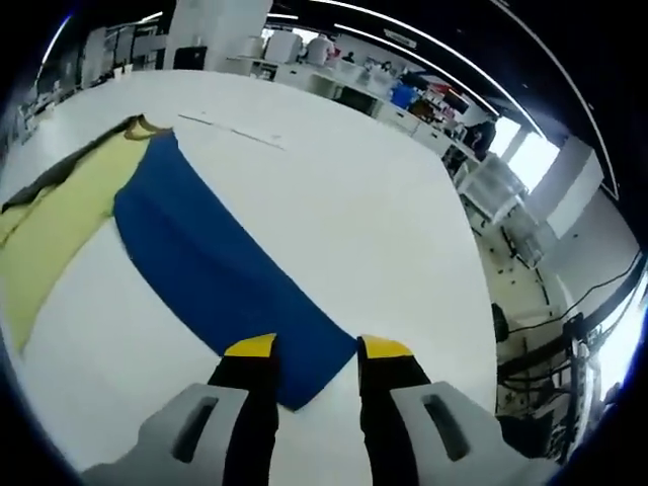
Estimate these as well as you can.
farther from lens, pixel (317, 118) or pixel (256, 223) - Pixel (317, 118)
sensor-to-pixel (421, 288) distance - 25 centimetres
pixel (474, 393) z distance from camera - 16 centimetres
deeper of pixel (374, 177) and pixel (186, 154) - Pixel (374, 177)
